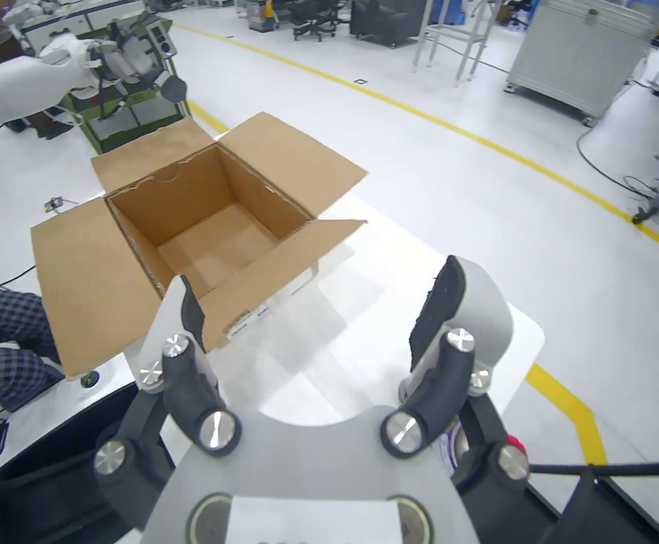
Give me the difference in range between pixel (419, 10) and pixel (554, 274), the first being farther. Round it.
approx. 179 cm
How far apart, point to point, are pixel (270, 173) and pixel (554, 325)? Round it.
approx. 144 cm
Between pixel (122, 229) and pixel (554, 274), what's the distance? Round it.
approx. 179 cm
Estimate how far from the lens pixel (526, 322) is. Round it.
approx. 43 cm
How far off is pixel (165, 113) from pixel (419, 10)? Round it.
approx. 361 cm
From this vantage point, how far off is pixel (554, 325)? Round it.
approx. 106 cm
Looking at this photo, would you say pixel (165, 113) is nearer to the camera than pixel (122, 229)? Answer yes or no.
no
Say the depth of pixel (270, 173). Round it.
approx. 43 cm
